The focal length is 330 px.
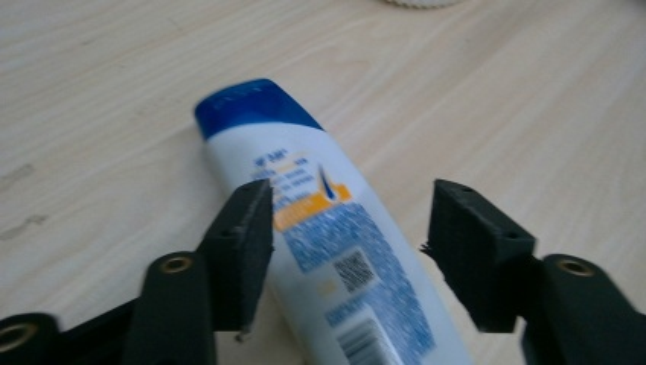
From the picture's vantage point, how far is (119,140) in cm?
16.8

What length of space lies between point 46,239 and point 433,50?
0.243 m

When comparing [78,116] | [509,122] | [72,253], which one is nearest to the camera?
[72,253]

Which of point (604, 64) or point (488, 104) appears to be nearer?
point (488, 104)

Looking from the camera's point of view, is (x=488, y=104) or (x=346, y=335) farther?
(x=488, y=104)

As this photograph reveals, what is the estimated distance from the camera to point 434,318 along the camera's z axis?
11.9 centimetres

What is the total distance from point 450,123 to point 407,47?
0.204 ft

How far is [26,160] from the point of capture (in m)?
0.158

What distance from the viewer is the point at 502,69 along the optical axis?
228 millimetres

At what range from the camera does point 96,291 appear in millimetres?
141

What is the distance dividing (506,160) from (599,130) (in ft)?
0.262

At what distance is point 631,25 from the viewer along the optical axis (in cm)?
26.8

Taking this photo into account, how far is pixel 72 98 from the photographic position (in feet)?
0.570

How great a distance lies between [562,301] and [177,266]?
7.1 centimetres

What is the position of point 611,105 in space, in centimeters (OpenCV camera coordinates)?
(20.2, -5.4, 22.9)

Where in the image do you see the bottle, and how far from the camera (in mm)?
[335,251], 122 mm

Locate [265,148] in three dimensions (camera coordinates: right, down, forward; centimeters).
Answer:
(-2.4, -1.4, 13.8)

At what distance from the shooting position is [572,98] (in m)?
0.226
